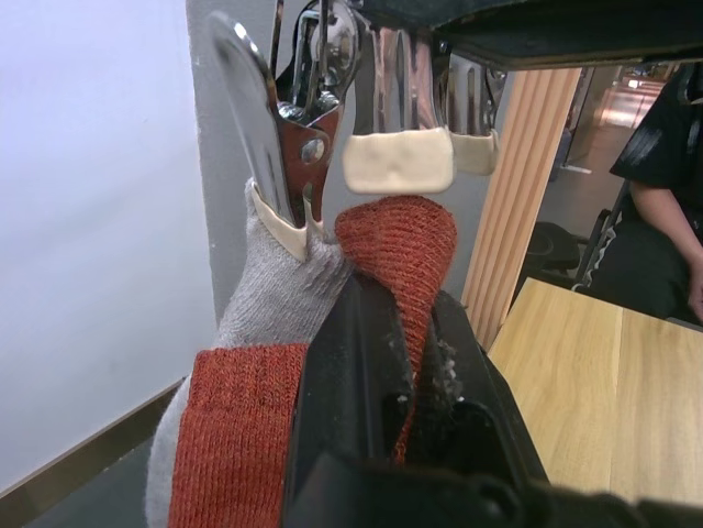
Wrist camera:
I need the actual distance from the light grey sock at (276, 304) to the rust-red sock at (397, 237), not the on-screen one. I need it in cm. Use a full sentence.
As the crow flies, the light grey sock at (276, 304) to the rust-red sock at (397, 237) is 3.8 centimetres.

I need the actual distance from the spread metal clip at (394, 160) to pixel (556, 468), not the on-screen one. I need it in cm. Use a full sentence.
As the crow flies, the spread metal clip at (394, 160) to pixel (556, 468) is 27.5 centimetres.

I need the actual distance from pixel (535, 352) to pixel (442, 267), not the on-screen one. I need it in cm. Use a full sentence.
As the crow flies, pixel (535, 352) to pixel (442, 267) is 33.6 centimetres.

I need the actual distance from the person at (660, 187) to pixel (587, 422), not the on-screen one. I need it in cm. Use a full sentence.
As the crow flies, the person at (660, 187) to pixel (587, 422) is 80.6 centimetres.

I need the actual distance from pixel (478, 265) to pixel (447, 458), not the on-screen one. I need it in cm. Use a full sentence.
As the crow flies, pixel (478, 265) to pixel (447, 458) is 37.7 centimetres.

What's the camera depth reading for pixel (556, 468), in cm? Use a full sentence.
The picture puts pixel (556, 468) at a depth of 27.7 centimetres.

